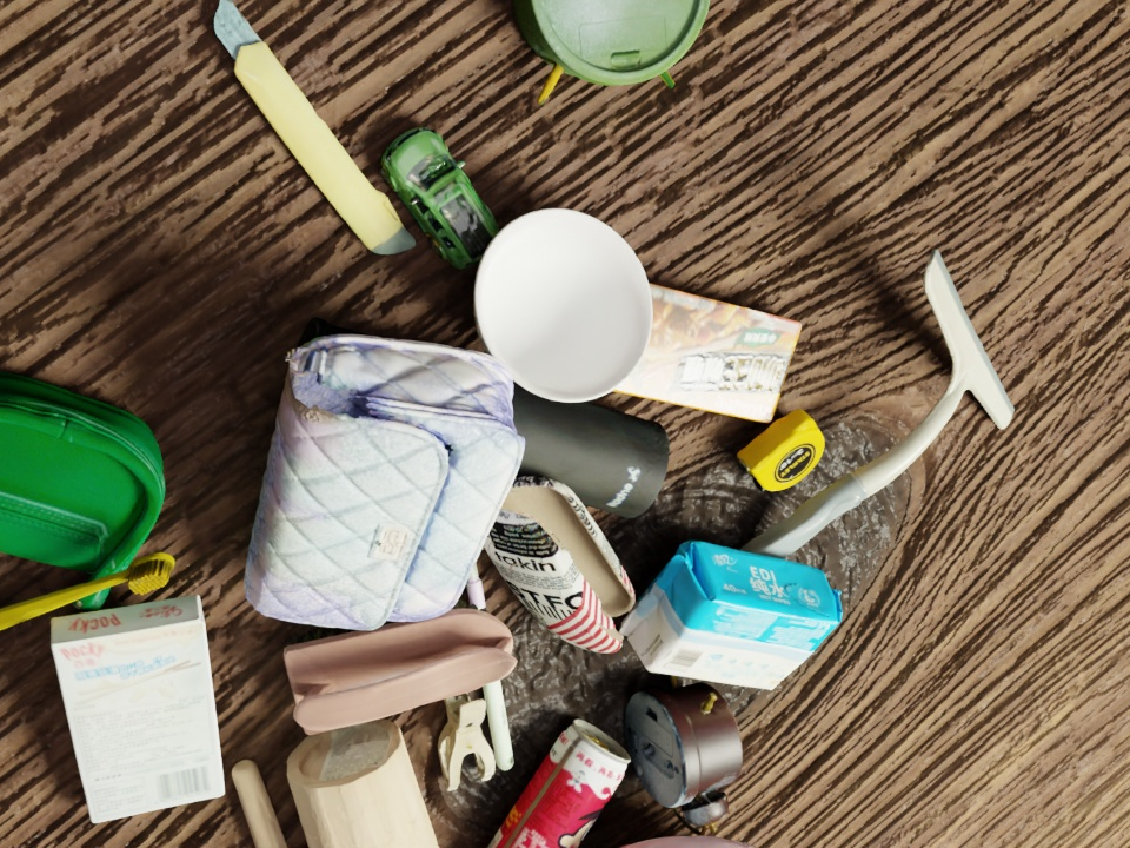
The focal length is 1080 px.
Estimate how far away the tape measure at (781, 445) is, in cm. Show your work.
Opposite edges: (752, 477), (817, 423)
Real size ≈ 6.0 cm
Size in pixels = sqrt((817 - 752)^2 + (477 - 423)^2) = 85 px
Distance from the camera = focal length * real size / size in pixels = 1080 * 6.0 / 85 = 76.2 cm
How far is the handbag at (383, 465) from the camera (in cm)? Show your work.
Opposite edges: (375, 336), (375, 629)
Real size ≈ 16.9 cm
Size in pixels = 629 - 336 = 293 px
Distance from the camera = focal length * real size / size in pixels = 1080 * 16.9 / 293 = 62.3 cm
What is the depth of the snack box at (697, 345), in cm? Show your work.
Opposite edges: (648, 342), (785, 376)
Real size ≈ 9.7 cm
Size in pixels = sqrt((785 - 648)^2 + (376 - 342)^2) = 141 px
Distance from the camera = focal length * real size / size in pixels = 1080 * 9.7 / 141 = 74.3 cm
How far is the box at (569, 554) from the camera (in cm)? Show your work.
Opposite edges: (509, 493), (622, 647)
Real size ≈ 12.7 cm
Size in pixels = sqrt((622 - 509)^2 + (647 - 493)^2) = 191 px
Distance from the camera = focal length * real size / size in pixels = 1080 * 12.7 / 191 = 71.8 cm
